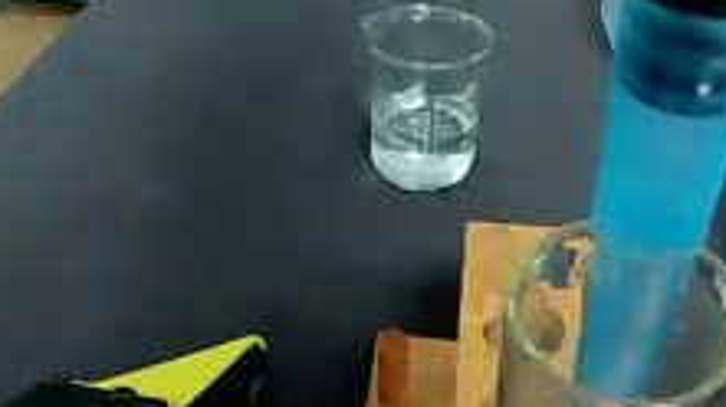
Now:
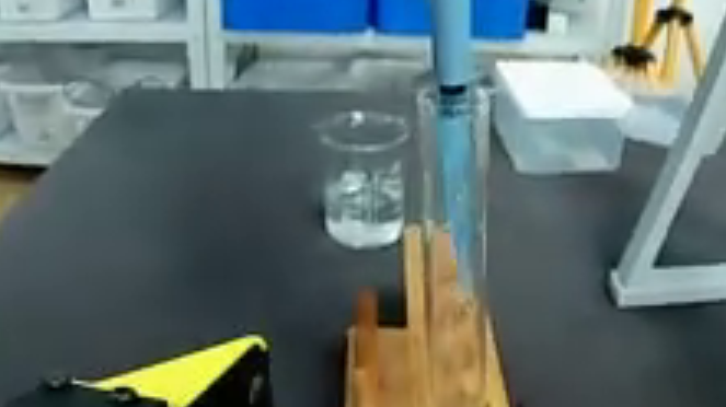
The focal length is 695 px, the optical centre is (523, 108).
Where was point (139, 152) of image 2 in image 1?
[158, 26]
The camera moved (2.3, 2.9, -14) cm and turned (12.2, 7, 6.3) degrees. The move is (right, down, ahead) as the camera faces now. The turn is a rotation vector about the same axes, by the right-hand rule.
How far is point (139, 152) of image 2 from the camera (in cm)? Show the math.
Same point in image 1: (158, 26)
Lens distortion: too large to triangulate
Estimated depth ≈ 58.5 cm
